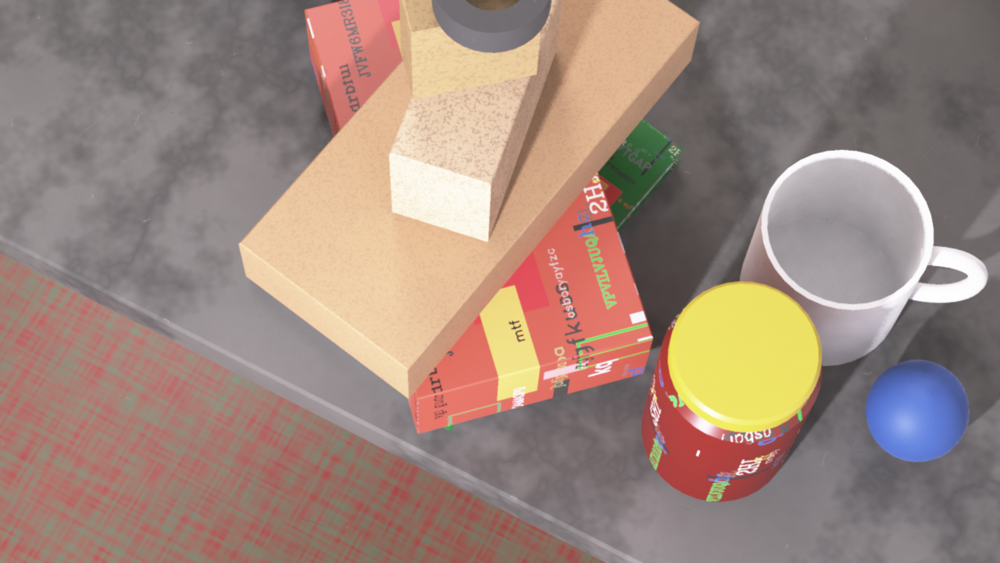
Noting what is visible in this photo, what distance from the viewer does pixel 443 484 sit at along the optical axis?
2.055m

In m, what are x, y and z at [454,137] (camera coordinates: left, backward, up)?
(0.021, -1.018, 0.068)

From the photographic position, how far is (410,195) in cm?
105.2

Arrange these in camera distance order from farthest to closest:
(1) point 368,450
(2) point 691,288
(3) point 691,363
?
(1) point 368,450 > (2) point 691,288 > (3) point 691,363

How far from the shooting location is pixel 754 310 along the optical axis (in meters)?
1.050

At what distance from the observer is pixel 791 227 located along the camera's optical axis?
3.960 ft

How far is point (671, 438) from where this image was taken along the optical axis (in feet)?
3.577

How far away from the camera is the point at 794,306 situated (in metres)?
1.051

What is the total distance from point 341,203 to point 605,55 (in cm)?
15.7

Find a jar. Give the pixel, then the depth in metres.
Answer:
[730, 391], 1.035 metres

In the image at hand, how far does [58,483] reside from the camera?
204.6 centimetres

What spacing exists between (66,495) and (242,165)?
2.975 feet

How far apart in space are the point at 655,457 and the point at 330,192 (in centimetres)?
22.3

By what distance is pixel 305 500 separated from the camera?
2.046 m

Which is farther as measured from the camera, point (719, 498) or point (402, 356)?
point (719, 498)

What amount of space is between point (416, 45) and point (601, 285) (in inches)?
7.92

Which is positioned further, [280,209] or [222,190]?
[222,190]

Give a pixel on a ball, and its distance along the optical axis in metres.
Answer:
(917,410), 1.120 metres

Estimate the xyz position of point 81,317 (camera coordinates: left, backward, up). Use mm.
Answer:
(407, -2106, -35)
